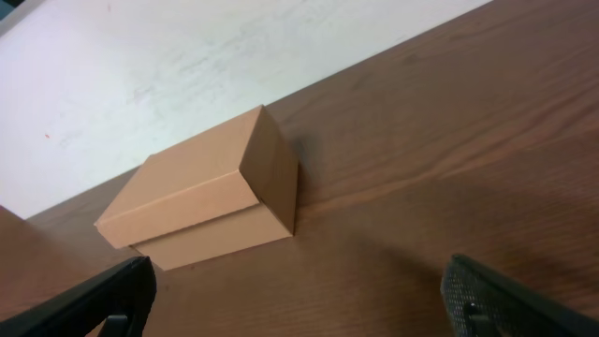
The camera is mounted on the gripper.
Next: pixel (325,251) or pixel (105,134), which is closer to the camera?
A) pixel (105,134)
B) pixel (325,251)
B
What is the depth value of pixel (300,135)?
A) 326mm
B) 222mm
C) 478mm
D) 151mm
C
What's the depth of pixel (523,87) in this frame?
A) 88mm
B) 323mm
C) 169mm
B
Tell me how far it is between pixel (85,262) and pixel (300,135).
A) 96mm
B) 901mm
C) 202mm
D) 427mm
D
